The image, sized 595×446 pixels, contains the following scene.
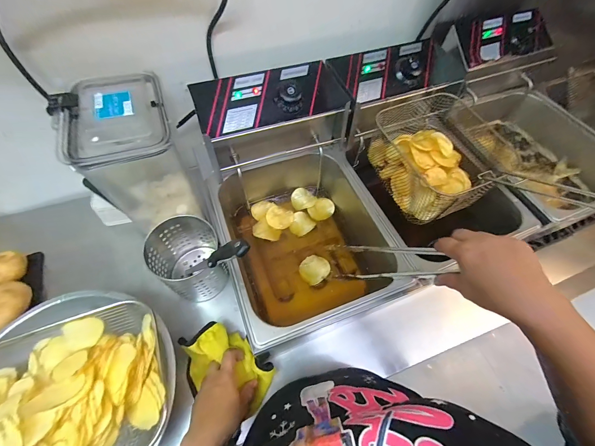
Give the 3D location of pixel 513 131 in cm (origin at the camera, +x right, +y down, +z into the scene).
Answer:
(53.7, -22.8, 67.0)

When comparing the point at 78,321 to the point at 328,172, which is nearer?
the point at 78,321

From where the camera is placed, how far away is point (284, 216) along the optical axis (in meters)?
0.564

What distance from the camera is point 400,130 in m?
0.544

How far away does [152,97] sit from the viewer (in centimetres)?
39.1

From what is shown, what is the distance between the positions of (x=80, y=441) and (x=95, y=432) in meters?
0.016

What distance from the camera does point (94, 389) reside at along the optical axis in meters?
0.356

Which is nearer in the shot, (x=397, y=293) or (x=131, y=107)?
(x=131, y=107)

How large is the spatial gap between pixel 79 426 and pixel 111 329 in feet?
0.428

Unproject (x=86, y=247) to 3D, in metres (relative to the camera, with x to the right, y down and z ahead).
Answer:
(-0.645, 0.077, 0.820)

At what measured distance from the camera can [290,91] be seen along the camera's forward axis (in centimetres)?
44.5

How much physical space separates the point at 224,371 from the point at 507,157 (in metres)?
0.736

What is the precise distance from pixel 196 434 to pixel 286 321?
0.224 metres

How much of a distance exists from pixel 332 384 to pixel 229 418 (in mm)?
158

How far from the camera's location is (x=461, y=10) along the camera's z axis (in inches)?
20.17

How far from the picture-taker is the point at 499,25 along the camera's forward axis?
0.545 metres

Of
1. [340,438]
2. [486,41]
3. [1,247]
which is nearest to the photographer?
[340,438]

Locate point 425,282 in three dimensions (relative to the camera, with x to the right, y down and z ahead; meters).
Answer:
(0.197, 0.092, 0.416)

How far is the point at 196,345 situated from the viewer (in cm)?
44.4

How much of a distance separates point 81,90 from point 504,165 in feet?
2.726

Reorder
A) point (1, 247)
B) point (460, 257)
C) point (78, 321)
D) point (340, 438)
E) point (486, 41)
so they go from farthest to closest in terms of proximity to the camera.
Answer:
point (1, 247) > point (486, 41) > point (78, 321) > point (460, 257) > point (340, 438)

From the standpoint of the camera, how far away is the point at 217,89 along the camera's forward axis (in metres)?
0.453

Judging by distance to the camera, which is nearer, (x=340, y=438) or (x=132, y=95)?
(x=340, y=438)
